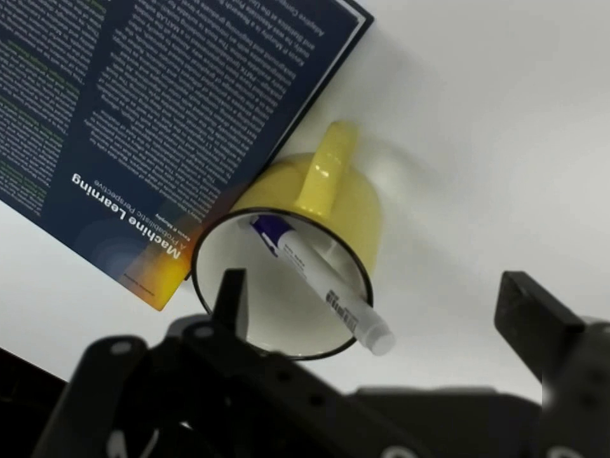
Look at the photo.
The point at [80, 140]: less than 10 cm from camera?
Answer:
No
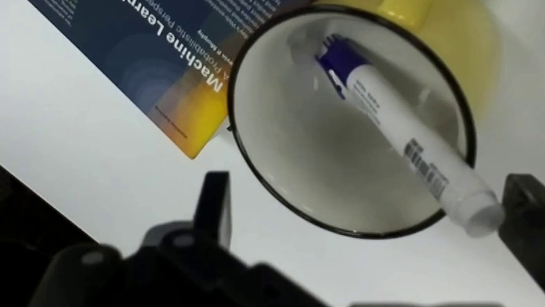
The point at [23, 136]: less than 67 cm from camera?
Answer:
Yes
